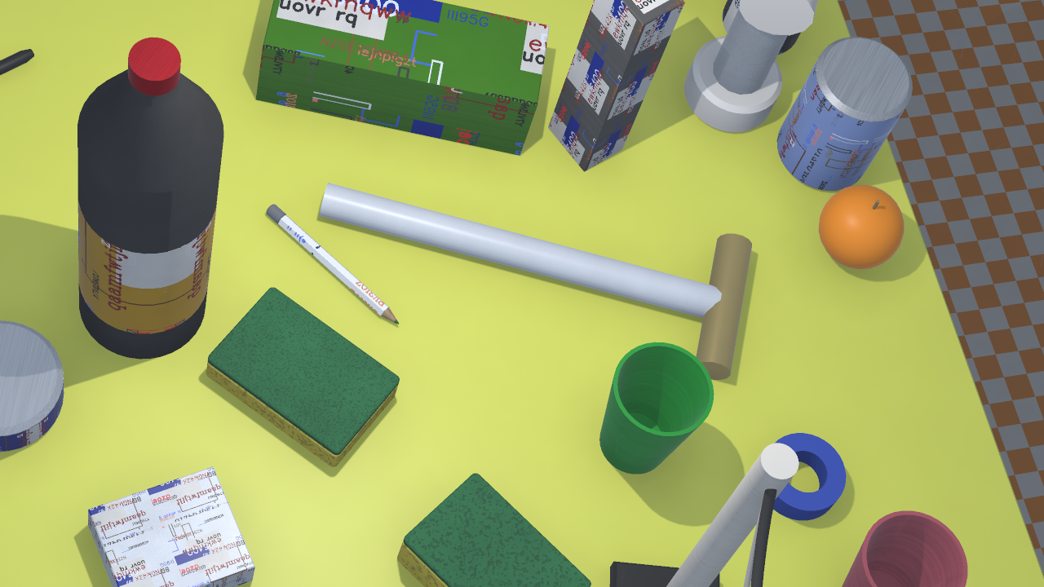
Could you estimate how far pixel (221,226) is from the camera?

About 153 centimetres

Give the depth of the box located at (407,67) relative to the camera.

About 154 centimetres

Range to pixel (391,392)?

About 147 centimetres

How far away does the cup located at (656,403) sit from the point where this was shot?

About 150 centimetres

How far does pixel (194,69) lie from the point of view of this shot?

About 159 centimetres

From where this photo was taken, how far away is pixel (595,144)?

About 157 centimetres

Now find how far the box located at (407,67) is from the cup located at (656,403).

About 30 centimetres

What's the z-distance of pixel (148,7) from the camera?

About 161 centimetres

